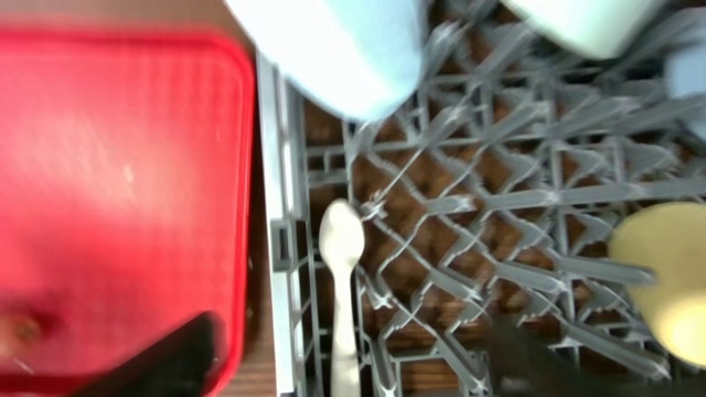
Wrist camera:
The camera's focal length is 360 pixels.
Sideways, where's the white spoon seen at (344, 288) compared to the fingertips? Tell me briefly.
Something like 4 millimeters to the left.

Relative to the hand, does the yellow cup seen at (662, 280) fall on the left or right? Tell me briefly.
My answer: right.

how far ahead along the gripper direction is the yellow cup seen at (662, 280)
Tell me briefly.
Still 100 millimeters.

Ignoring left-right and up-down, how far ahead of the fingers along the tool axis is the white spoon seen at (344, 288)? Tell me briefly.
Approximately 145 millimeters.

